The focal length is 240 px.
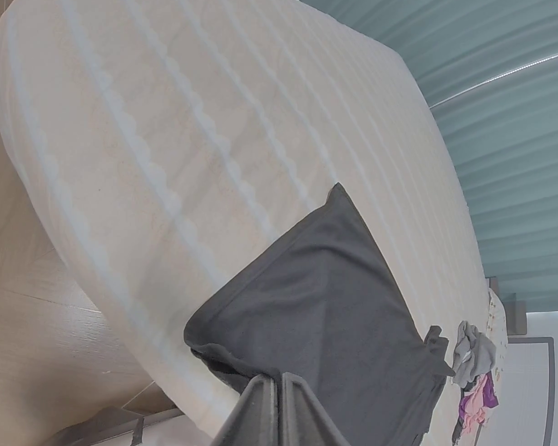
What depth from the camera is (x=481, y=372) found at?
1.653ft

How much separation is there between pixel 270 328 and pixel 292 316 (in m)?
0.030

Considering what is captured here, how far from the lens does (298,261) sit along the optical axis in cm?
25.9

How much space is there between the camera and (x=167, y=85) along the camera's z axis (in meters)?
0.221

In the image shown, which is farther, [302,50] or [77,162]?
[302,50]

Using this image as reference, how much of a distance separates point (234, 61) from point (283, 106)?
92 mm

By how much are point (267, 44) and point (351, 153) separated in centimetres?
23.1

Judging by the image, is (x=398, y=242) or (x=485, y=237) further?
(x=485, y=237)

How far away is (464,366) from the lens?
514 mm

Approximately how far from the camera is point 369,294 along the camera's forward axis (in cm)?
32.8

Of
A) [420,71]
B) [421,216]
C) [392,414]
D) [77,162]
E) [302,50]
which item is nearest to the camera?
[77,162]

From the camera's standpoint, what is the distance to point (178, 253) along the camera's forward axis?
193 millimetres

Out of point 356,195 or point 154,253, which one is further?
point 356,195

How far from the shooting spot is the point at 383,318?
33.9 centimetres

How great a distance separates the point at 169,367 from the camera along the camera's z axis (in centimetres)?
16.7

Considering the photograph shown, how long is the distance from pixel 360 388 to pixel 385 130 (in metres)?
0.551

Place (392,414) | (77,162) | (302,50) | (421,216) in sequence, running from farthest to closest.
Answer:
1. (421,216)
2. (302,50)
3. (392,414)
4. (77,162)

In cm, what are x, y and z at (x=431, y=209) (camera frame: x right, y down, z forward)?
(44.7, -5.1, 62.7)

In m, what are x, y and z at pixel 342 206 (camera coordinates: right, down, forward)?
(0.089, -0.024, 0.330)

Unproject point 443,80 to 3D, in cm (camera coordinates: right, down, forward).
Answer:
(98.8, -90.7, 116.7)

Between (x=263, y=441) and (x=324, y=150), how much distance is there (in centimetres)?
35.7

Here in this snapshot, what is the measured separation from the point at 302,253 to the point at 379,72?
0.732 metres

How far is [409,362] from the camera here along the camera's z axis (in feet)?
1.195
